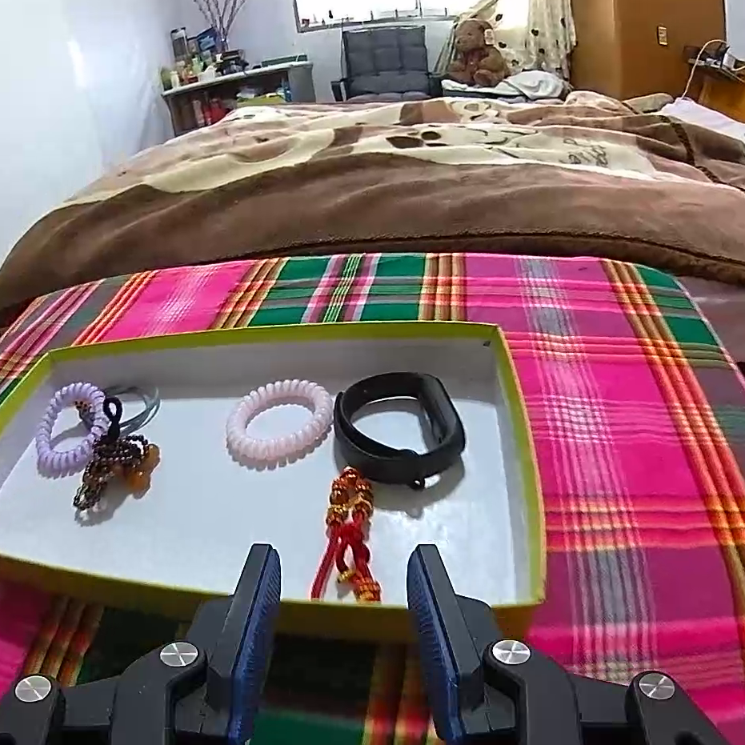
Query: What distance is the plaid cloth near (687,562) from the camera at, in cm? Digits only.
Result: 16
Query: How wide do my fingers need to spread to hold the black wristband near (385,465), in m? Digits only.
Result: 0.05
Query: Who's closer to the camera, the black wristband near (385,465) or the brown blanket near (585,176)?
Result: black wristband
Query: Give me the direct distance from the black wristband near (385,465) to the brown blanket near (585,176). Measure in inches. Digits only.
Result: 32
